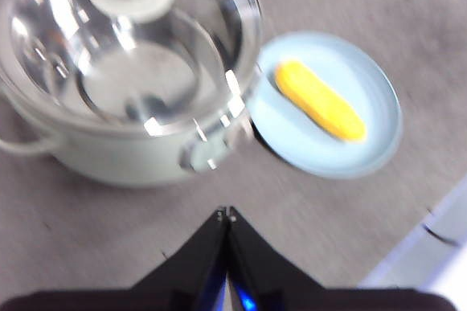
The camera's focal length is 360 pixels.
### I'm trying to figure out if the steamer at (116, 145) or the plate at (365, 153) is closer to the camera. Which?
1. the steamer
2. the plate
1.

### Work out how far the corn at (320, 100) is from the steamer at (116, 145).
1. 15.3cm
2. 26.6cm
2.

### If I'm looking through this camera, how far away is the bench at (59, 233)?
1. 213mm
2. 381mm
2.

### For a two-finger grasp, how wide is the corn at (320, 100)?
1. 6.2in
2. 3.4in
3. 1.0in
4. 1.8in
4.

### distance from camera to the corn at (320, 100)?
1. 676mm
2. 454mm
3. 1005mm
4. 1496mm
2.

